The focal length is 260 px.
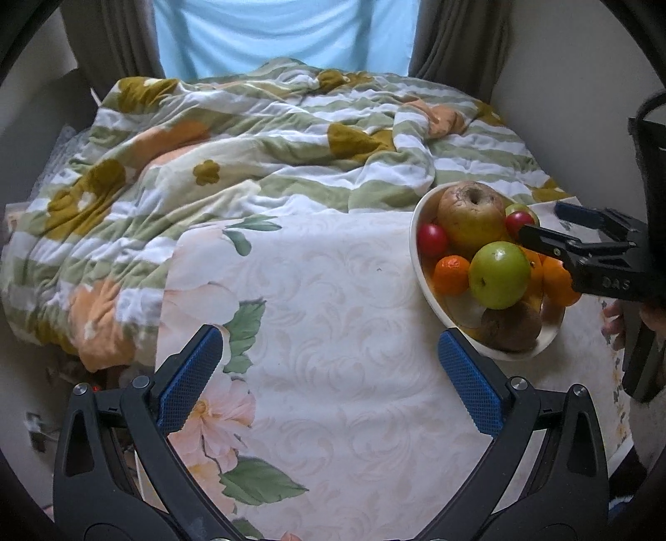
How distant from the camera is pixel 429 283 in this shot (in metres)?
0.221

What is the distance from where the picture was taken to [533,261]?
0.183 metres

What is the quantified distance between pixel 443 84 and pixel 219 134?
104.5cm

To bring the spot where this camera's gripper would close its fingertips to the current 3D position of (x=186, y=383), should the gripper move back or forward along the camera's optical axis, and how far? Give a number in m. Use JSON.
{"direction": "back", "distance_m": 0.057}

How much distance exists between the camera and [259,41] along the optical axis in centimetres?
89.6

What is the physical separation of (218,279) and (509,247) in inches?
9.90

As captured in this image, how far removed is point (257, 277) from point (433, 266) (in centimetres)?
16.2

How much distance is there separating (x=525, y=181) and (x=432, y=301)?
28.48 inches

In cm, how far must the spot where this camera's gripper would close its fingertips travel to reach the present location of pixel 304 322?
8.3

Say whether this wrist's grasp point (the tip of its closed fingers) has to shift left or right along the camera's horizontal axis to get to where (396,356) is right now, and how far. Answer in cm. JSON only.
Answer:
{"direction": "right", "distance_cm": 5.3}

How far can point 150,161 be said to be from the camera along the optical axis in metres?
0.549

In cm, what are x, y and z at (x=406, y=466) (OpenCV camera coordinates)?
(6.0, 16.9, 14.5)

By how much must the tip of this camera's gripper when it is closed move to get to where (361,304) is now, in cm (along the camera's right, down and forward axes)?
(2.6, 0.8, 8.8)

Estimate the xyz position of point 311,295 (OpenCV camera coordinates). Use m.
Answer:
(-0.017, 0.035, 0.221)

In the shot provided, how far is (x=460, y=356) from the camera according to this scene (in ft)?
0.291

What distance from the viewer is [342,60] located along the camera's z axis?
3.453 ft

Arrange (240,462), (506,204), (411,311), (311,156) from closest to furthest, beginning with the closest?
1. (240,462)
2. (411,311)
3. (506,204)
4. (311,156)

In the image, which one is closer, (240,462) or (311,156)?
(240,462)

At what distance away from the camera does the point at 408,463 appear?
0.147m

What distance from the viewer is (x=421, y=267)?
22.1 cm

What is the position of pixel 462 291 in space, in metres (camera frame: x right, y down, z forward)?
(0.112, 0.031, 0.199)

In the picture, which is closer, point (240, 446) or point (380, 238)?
point (240, 446)

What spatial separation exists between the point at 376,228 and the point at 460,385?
19.6 cm

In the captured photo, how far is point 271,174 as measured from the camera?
0.555 meters

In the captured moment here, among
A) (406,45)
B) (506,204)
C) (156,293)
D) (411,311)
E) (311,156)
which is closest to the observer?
(411,311)

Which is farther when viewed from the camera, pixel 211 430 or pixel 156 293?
pixel 156 293

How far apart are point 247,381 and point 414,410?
0.136 meters
